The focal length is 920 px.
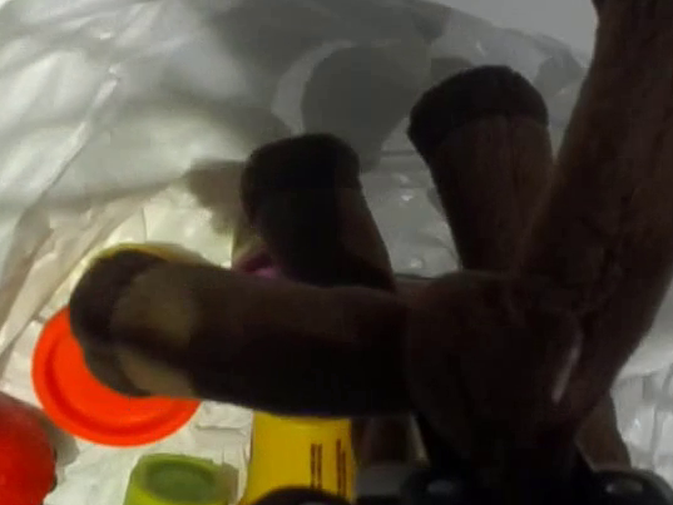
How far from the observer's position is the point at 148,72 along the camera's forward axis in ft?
0.77

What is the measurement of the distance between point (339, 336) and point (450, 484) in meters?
0.03

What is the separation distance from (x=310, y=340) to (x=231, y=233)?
0.13 m

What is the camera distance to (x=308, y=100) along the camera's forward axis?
237mm

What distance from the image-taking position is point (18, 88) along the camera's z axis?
0.24m

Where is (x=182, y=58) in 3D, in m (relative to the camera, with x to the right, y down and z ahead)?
(-0.039, -0.048, 0.233)

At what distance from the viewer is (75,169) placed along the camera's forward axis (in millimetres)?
251

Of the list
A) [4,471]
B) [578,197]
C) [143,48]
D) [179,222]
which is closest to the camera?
[578,197]

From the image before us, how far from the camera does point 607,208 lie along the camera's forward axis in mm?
129

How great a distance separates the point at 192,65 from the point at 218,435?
0.14 metres

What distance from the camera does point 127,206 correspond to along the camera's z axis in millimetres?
257

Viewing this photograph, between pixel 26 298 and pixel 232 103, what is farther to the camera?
pixel 26 298

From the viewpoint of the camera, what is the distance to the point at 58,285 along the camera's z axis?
10.83 inches

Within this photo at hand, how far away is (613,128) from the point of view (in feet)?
0.43

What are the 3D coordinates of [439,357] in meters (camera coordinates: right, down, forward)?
(0.014, 0.015, 0.129)

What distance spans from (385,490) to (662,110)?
67 millimetres

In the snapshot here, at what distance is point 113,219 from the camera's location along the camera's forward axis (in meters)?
0.26

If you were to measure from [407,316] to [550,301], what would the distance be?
0.070 ft

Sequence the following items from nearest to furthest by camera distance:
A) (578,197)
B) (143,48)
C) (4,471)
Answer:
(578,197)
(143,48)
(4,471)

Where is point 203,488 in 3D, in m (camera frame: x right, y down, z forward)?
(-0.047, 0.084, 0.319)

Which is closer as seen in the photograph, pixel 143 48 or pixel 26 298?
pixel 143 48

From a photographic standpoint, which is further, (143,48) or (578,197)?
(143,48)

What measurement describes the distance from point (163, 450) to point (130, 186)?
0.12m
